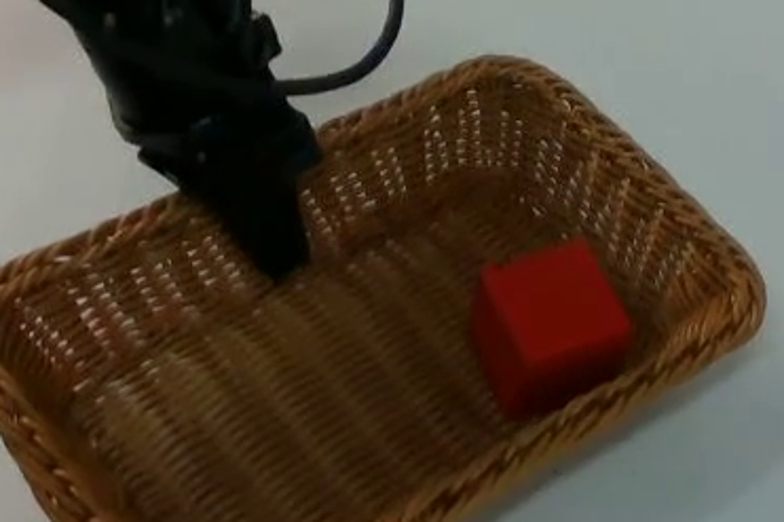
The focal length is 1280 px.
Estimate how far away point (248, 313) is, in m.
0.57
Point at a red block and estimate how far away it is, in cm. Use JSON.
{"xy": [550, 318], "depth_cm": 51.5}
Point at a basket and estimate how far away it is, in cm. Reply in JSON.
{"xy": [235, 442], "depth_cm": 53.3}
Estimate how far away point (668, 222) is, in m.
0.56
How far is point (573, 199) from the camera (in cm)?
60.1
